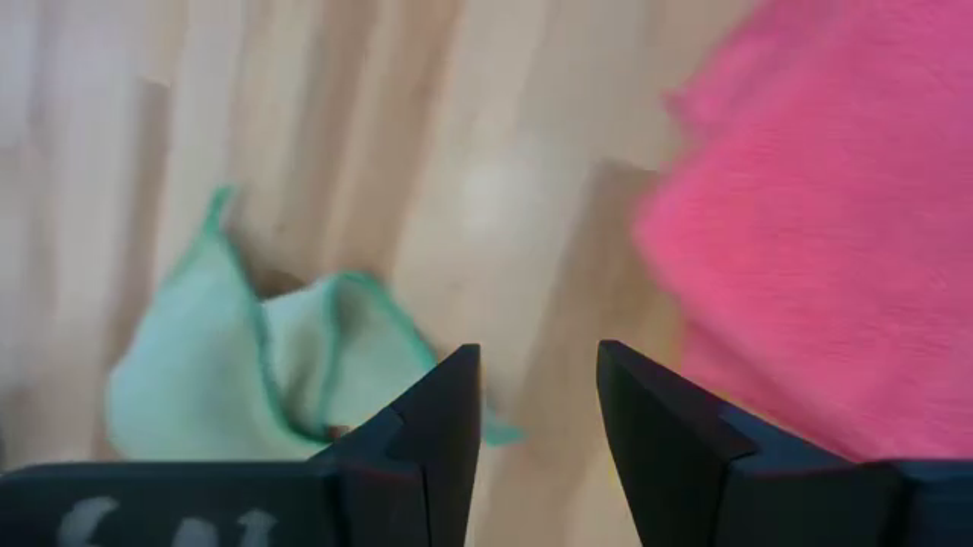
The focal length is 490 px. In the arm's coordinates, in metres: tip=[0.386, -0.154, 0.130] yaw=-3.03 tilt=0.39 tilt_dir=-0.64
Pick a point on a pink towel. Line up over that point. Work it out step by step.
Pink towel: pixel (806, 225)
Where the gripper would land: (593, 293)
Offset right in the picture: about 0.066 m
Offset up in the picture: about 0.031 m
Picture right, in the arm's axes = (cos(yaw), sin(yaw)) = (cos(-3.03), sin(-3.03)) = (-0.994, -0.111)
Picture up, in the arm's axes = (-sin(yaw), cos(yaw)) = (0.111, -0.994)
Move = offset right * picture right + offset up * picture up = 0.066 * (-0.994, -0.111) + 0.031 * (0.111, -0.994) = (-0.062, -0.038) m
Goal = tip + move = (0.386, -0.154) + (-0.062, -0.038) = (0.324, -0.192) m
Length of the move = sqrt((-0.062)^2 + (-0.038)^2) = 0.073 m
Lined up already (within 0.02 m)? 0.073 >= 0.02, so no
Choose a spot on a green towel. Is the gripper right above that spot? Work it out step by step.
Green towel: pixel (245, 373)
Where the gripper would land: (593, 293)
Offset right in the picture: about -0.194 m
Offset up in the picture: about -0.050 m
Picture right, in the arm's axes = (cos(yaw), sin(yaw)) = (cos(-3.03), sin(-3.03)) = (-0.994, -0.111)
Picture up, in the arm's axes = (-sin(yaw), cos(yaw)) = (0.111, -0.994)
Move = offset right * picture right + offset up * picture up = -0.194 * (-0.994, -0.111) + (-0.050) * (0.111, -0.994) = (0.187, 0.071) m
Goal = tip + move = (0.386, -0.154) + (0.187, 0.071) = (0.573, -0.083) m
Length of the move = sqrt(0.187^2 + 0.071^2) = 0.200 m
Lined up (within 0.02 m)? 0.200 >= 0.02, so no
